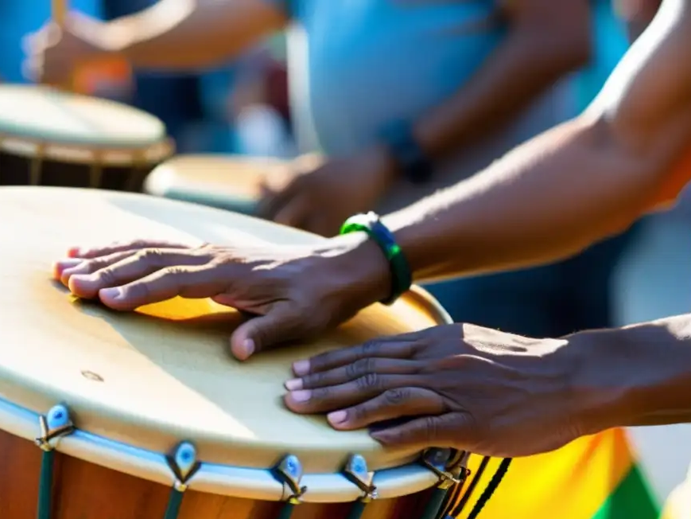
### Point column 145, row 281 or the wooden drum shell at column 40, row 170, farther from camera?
The wooden drum shell at column 40, row 170

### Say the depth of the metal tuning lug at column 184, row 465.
Around 1.05 meters

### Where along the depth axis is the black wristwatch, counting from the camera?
Around 1.64 meters

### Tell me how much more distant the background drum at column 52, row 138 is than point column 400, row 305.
Around 0.42 meters

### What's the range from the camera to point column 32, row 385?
Around 1.04 meters

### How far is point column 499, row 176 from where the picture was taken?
Around 1.32 meters

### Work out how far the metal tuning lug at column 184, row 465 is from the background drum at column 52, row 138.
Around 0.74 meters

